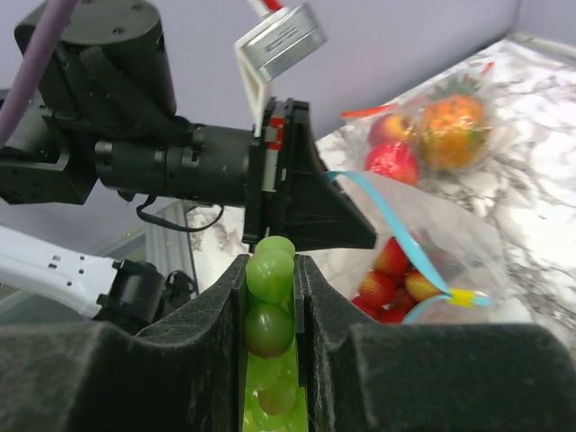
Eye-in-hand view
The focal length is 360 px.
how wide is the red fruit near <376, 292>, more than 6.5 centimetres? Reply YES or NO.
NO.
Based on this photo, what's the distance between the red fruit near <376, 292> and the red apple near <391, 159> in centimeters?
21.1
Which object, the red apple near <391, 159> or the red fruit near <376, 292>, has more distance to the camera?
red apple
